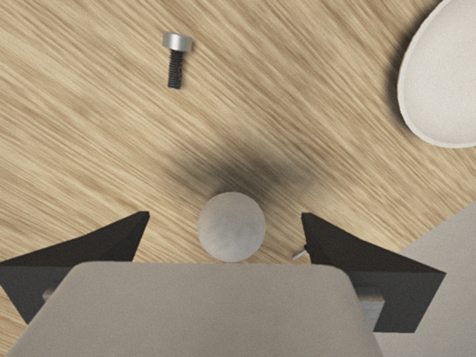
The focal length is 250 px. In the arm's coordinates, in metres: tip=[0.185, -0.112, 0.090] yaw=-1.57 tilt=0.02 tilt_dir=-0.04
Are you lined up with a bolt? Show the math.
Bolt: pixel (175, 59)
Going straight down, the gripper lands at: (232, 150)
Error right in the picture ≈ -0.036 m
Error up in the picture ≈ 0.069 m
Picture right, in the arm's axes = (cos(yaw), sin(yaw)) = (cos(-1.57), sin(-1.57)) = (0.001, -1.000)
Picture up, in the arm's axes = (-sin(yaw), cos(yaw)) = (1.000, 0.001)
Move = error right × picture right + error up × picture up = -0.036 × (0.001, -1.000) + 0.069 × (1.000, 0.001) = (0.069, 0.036) m
Target = tip + move = (0.185, -0.112) + (0.069, 0.036) = (0.254, -0.076) m
Length of the move = √(0.069² + 0.036²) = 0.078 m
Lined up (within 0.02 m)? 0.078 ≥ 0.02, so no
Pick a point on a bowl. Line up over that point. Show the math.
Bowl: pixel (442, 76)
Going straight down, the gripper lands at: (232, 150)
Error right in the picture ≈ 0.148 m
Error up in the picture ≈ 0.055 m
Picture right, in the arm's axes = (cos(yaw), sin(yaw)) = (cos(-1.57), sin(-1.57)) = (0.001, -1.000)
Picture up, in the arm's axes = (-sin(yaw), cos(yaw)) = (1.000, 0.001)
Move = error right × picture right + error up × picture up = 0.148 × (0.001, -1.000) + 0.055 × (1.000, 0.001) = (0.055, -0.148) m
Target = tip + move = (0.185, -0.112) + (0.055, -0.148) = (0.240, -0.260) m
Length of the move = √(0.055² + (-0.148)²) = 0.158 m
Lined up to begin with (within 0.02 m)? 0.158 ≥ 0.02, so no
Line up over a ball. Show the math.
Ball: pixel (231, 227)
Going straight down, the gripper lands at: (232, 150)
Error right in the picture ≈ 0.001 m
Error up in the picture ≈ -0.040 m
Picture right, in the arm's axes = (cos(yaw), sin(yaw)) = (cos(-1.57), sin(-1.57)) = (0.001, -1.000)
Picture up, in the arm's axes = (-sin(yaw), cos(yaw)) = (1.000, 0.001)
Move = error right × picture right + error up × picture up = 0.001 × (0.001, -1.000) + (-0.040) × (1.000, 0.001) = (-0.040, -0.001) m
Target = tip + move = (0.185, -0.112) + (-0.040, -0.001) = (0.145, -0.113) m
Length of the move = √((-0.040)² + (-0.001)²) = 0.040 m
Lined up to begin with (within 0.02 m)? 0.040 ≥ 0.02, so no
